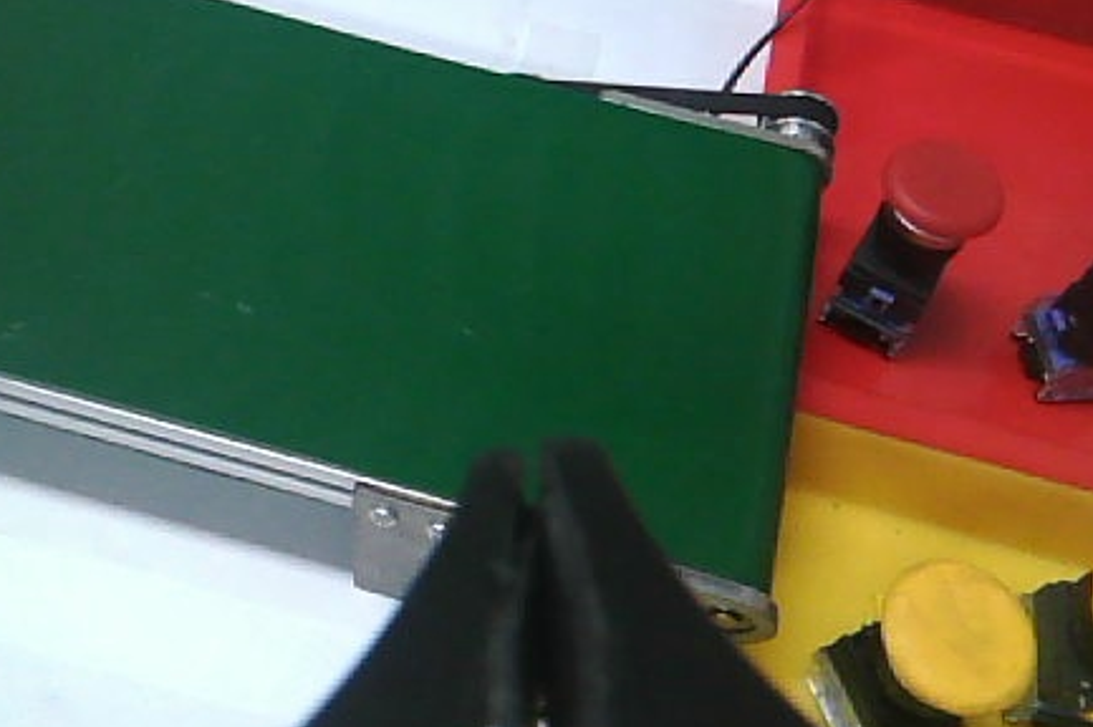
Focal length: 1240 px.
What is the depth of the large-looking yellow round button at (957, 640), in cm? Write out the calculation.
Actual size ≈ 3.6 cm
Edges: (957, 561), (957, 713)
Apparent size = 713 - 561 = 152 px
Depth = focal length · actual size / apparent size = 1240 · 3.6 / 152 = 29.4 cm
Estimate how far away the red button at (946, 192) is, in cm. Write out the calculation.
Actual size ≈ 3.7 cm
Edges: (887, 163), (997, 218)
Apparent size = √((997 - 887)² + (218 - 163)²) = 123 px
Depth = focal length · actual size / apparent size = 1240 · 3.7 / 123 = 37.3 cm
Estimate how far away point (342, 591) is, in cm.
37.4
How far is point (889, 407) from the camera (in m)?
0.393
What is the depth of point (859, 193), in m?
0.481
